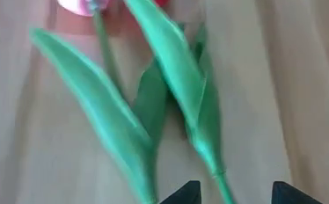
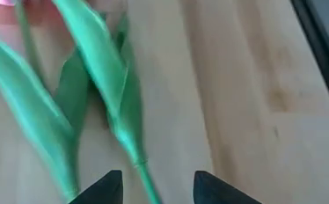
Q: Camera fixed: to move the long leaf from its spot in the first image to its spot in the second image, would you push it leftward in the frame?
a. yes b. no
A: a. yes
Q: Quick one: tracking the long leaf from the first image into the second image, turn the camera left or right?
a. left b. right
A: a. left
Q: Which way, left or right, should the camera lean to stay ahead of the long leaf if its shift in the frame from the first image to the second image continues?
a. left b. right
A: a. left
